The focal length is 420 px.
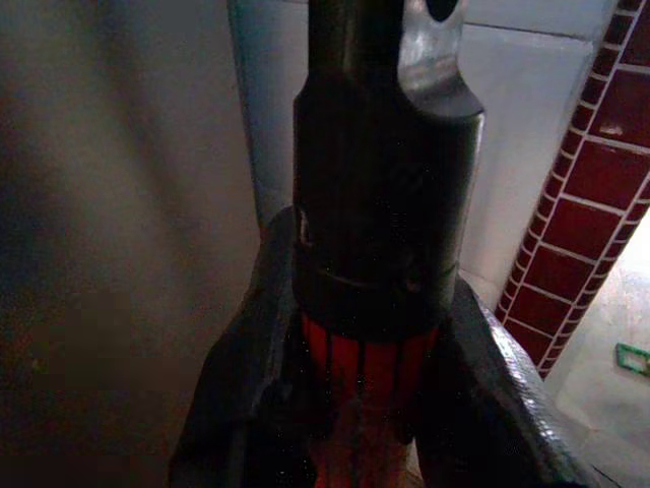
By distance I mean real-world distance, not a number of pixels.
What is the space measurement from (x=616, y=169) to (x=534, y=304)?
0.152m

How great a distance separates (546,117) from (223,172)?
0.985 feet

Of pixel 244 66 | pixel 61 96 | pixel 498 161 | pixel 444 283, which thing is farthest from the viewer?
pixel 244 66

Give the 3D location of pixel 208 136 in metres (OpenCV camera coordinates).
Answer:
(-0.115, -0.102, 0.397)

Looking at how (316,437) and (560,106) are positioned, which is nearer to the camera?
(316,437)

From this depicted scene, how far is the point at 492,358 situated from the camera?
6.2 centimetres

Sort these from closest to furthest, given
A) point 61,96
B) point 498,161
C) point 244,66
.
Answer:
point 61,96
point 498,161
point 244,66

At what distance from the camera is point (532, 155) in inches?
13.28

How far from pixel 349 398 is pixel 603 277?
36.8cm

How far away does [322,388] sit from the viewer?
0.066m

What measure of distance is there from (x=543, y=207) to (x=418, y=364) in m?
0.334

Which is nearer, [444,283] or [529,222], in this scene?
[444,283]

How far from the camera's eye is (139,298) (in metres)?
0.389

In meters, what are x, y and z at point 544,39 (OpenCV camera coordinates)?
(0.156, -0.146, 0.295)

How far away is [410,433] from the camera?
2.94 inches

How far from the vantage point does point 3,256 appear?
0.277m

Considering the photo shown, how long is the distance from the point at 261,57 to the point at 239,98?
89 millimetres

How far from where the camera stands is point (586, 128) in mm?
298

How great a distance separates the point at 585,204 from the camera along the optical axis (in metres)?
0.322

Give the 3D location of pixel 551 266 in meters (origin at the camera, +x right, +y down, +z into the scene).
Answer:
(0.200, 0.022, 0.367)

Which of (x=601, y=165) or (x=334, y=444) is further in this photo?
(x=601, y=165)

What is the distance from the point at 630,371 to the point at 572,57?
2.827 feet

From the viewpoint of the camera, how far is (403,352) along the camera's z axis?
6.1 cm
